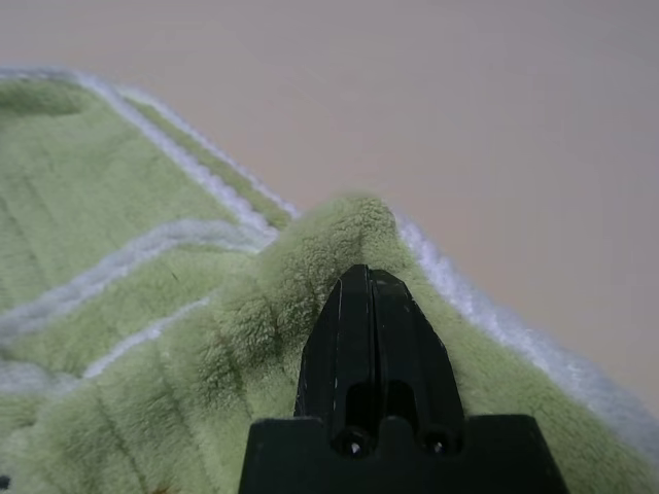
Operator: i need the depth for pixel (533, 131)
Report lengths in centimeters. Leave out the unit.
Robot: 22.2
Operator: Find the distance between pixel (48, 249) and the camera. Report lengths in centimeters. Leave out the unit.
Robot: 15.6
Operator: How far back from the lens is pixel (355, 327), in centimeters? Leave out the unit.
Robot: 8.9
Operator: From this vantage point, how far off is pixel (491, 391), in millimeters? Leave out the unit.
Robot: 102
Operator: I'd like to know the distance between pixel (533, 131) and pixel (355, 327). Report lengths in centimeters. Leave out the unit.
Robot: 19.1
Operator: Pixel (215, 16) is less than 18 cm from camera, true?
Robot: no
